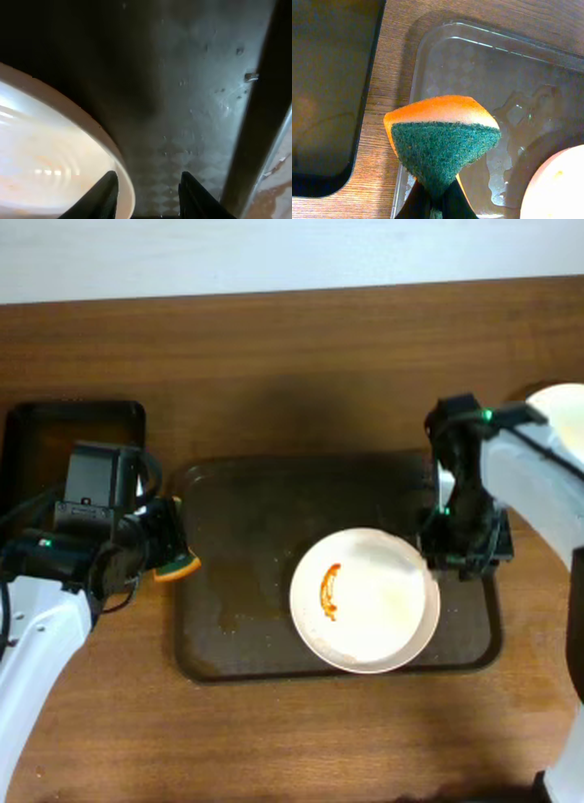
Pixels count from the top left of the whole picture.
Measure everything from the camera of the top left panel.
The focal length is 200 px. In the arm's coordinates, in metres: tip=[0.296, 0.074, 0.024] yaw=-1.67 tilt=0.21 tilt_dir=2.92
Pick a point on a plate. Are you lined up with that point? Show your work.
Plate: at (27, 151)
Spot straight below the gripper: (148, 133)
Offset right in the picture ~ -0.076 m
Offset up in the picture ~ -0.012 m
Picture right, in the arm's axes = (cos(yaw), sin(yaw)) = (cos(-1.67), sin(-1.67)) = (-0.099, -0.995)
Picture up, in the arm's axes = (-sin(yaw), cos(yaw)) = (0.995, -0.099)
Move = offset right * picture right + offset up * picture up = -0.076 * (-0.099, -0.995) + (-0.012) * (0.995, -0.099) = (-0.004, 0.077) m
Goal = tip + move = (0.296, 0.074) + (-0.004, 0.077) = (0.292, 0.151) m
Distance to move = sqrt((-0.004)**2 + 0.077**2) = 0.077 m
Lined up (within 0.02 m)? 0.077 >= 0.02, so no
